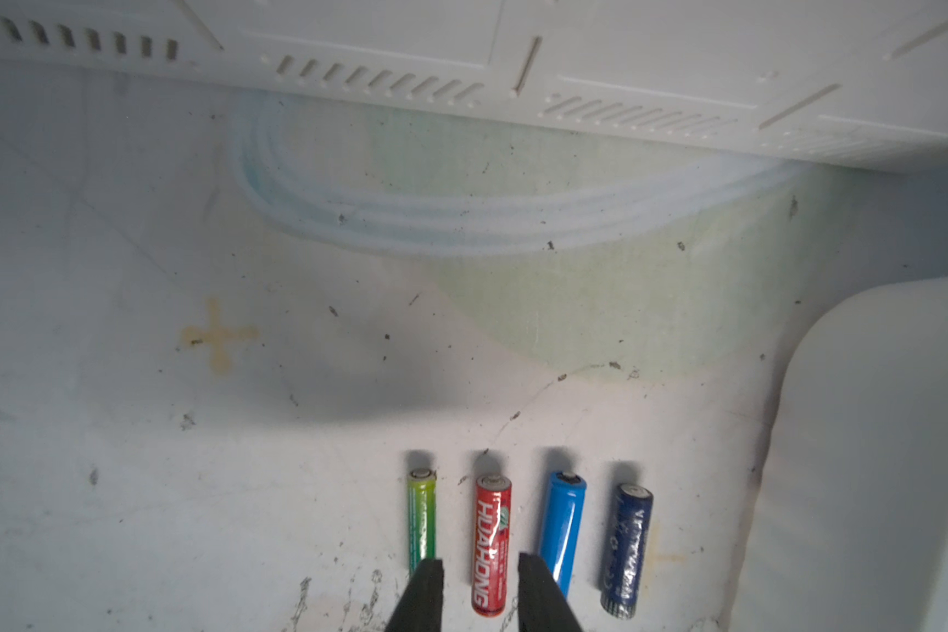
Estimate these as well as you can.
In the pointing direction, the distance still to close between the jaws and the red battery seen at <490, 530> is 29mm.
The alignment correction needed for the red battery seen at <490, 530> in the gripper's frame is 3mm to the right and 26mm down.
